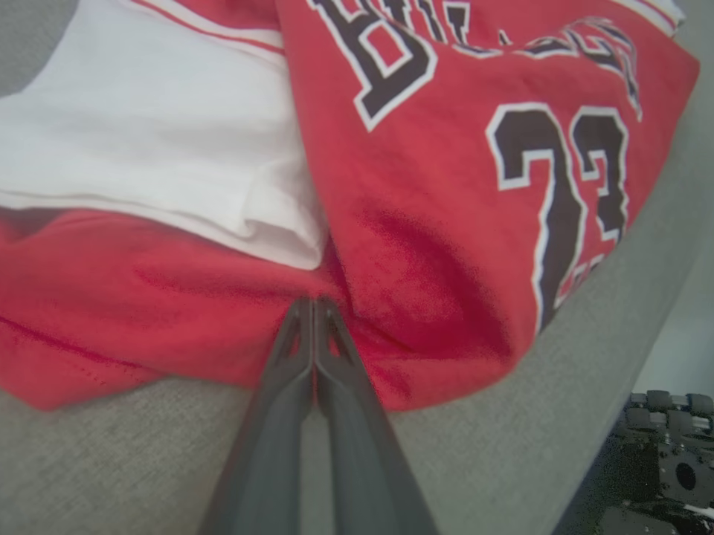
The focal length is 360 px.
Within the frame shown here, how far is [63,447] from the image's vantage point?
0.089 metres

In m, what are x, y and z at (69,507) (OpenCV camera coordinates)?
(-0.076, 0.064, 0.084)

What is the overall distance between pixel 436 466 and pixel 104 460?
0.103 m

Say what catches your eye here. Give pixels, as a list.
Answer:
- garment (142, 297)

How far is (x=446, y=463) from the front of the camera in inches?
4.88

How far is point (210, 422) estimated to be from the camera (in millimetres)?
105

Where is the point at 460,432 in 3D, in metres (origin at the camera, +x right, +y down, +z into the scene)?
(0.036, 0.059, 0.130)

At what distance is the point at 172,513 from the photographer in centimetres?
9.3

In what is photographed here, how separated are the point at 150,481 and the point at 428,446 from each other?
0.288 ft

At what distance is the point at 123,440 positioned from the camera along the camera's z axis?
95mm

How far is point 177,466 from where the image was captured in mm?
98

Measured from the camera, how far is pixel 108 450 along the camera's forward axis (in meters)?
0.093

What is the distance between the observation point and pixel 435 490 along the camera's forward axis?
11.9cm
